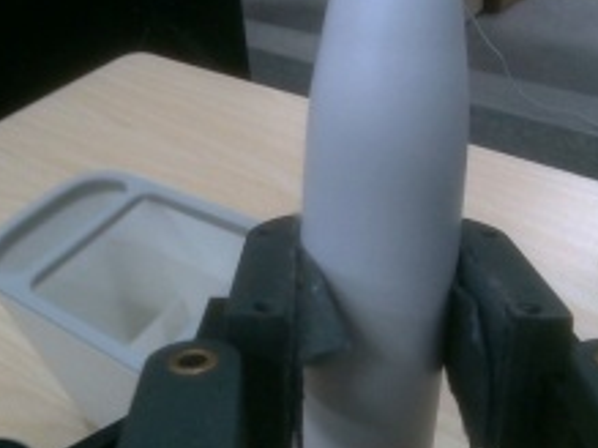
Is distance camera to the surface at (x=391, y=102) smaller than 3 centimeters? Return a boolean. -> false
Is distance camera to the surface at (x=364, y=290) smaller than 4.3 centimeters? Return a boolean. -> false
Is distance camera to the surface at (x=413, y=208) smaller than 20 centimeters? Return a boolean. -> true
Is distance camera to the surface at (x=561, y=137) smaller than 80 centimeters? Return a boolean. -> false
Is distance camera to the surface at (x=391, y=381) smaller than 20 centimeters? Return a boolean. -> true
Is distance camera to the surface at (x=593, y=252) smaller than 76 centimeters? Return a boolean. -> true
